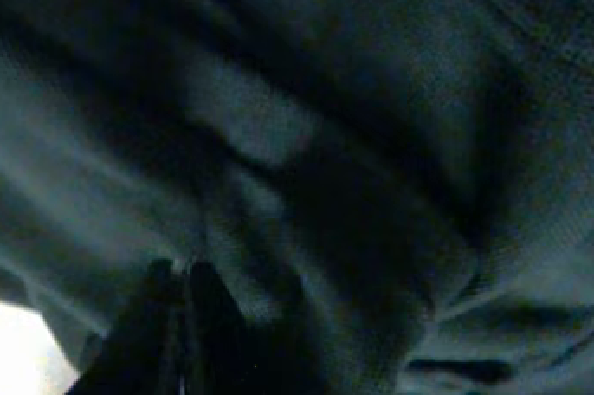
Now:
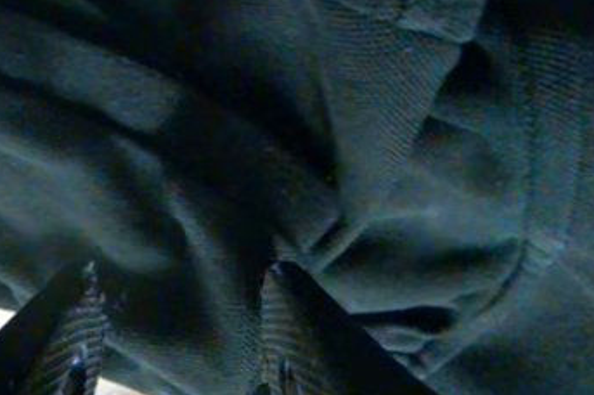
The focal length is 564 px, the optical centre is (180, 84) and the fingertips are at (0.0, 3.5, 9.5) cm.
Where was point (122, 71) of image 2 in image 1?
[252, 91]
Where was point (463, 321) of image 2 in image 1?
[520, 376]
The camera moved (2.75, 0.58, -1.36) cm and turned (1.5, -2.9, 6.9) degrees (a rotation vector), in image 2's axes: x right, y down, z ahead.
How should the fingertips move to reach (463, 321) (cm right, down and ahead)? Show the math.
In image 1: (520, 376)
Lens distortion: small
With the camera's turn undone = (520, 376) rotated by (-1.5, 2.9, -6.9) degrees = (601, 358)
Parallax in x = 601 - 463 = 138 px
Pixels from centre = 601 - 180 = 421 px
Depth = (focal length * move right - pixels from centre * move ahead) / parallax = (564 * 2.75 - 421 * (-1.36)) / 138 = (1551 - (-572.56)) / 138 = 2123.56 / 138 = 15.4 cm
Right of the camera = (x - centre x) * depth / focal length = (463 - 180) * 15.4 / 564 = 7.7 cm
Down from the camera = (y - centre y) * depth / focal length = (321 - 84) * 15.4 / 564 = 6.5 cm
Offset = (right, down, depth) - fingertips = (7.7, 6.5, 15.4) - (0.0, 3.5, 9.5) = (7.7, 3.0, 5.9) cm
Would closing now pinch that exact spot? no
